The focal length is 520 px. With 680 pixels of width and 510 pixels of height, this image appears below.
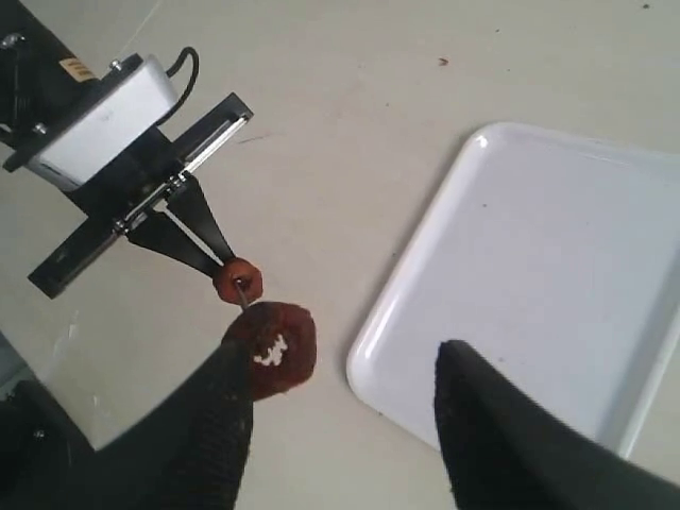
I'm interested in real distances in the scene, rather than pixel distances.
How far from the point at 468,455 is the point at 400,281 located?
339 millimetres

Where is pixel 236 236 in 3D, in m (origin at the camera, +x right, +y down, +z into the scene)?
(-0.105, 0.002, 0.543)

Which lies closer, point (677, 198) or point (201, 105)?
point (677, 198)

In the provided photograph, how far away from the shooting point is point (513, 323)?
38.5 cm

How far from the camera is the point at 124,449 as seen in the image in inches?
2.96

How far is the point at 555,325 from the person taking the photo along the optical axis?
37.2cm

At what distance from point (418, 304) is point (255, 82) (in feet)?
1.206

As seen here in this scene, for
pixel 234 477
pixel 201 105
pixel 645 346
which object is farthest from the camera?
pixel 201 105

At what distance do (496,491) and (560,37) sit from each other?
0.488 metres

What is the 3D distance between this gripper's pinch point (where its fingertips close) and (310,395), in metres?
0.325

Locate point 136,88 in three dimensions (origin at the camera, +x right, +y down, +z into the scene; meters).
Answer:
(-0.093, -0.067, 0.244)

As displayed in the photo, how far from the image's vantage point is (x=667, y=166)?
0.384m

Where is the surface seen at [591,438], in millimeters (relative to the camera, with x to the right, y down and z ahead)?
(160, 129, 334)

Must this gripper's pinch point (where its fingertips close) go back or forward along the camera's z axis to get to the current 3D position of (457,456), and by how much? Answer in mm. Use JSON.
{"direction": "back", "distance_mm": 18}

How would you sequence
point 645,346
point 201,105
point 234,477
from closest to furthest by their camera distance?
point 234,477
point 645,346
point 201,105

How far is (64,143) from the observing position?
0.239 metres

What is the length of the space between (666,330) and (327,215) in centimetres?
28.7

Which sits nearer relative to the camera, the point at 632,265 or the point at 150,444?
the point at 150,444

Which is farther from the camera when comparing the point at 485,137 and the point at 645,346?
the point at 485,137

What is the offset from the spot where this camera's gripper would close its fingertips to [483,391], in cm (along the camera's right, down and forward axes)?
(2.4, -0.6, -2.8)

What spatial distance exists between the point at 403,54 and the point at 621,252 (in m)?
0.302

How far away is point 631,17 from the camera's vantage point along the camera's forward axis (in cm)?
45.8

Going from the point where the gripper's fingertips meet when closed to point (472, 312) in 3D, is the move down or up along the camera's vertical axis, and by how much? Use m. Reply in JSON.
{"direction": "down", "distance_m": 0.026}

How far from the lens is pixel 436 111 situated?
1.651 ft

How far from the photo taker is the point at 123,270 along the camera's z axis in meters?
0.591

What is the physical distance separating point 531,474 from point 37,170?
9.75 inches

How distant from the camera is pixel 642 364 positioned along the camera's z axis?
1.108ft
